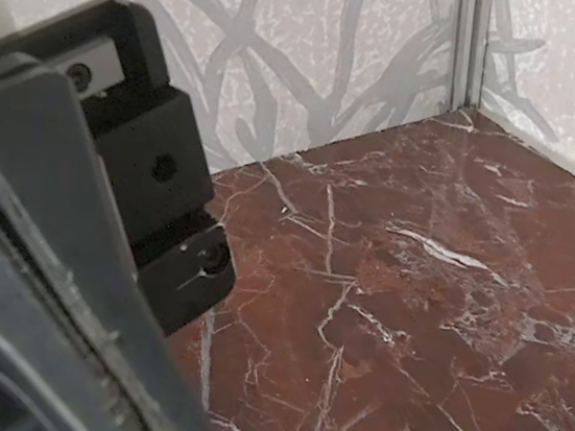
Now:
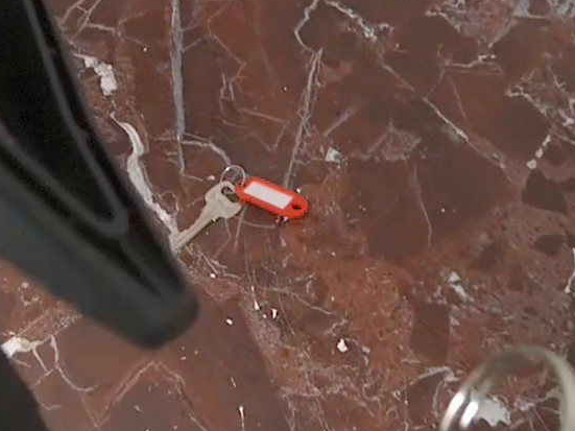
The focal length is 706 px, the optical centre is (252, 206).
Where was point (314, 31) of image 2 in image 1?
[336, 330]
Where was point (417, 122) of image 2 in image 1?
[433, 428]
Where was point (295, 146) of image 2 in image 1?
out of view
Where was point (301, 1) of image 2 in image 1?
[325, 302]
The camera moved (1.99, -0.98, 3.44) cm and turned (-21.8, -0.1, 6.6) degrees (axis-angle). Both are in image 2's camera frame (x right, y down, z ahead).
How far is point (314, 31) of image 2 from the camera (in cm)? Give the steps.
Same point in image 1: (336, 330)
Lens distortion: small, but non-square pixels can throw off triangulation
Depth by eye ~ 51.7 cm
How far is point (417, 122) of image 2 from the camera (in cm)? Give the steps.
Same point in image 1: (433, 428)
Lens distortion: small, but non-square pixels can throw off triangulation
Depth by eye ~ 45.7 cm
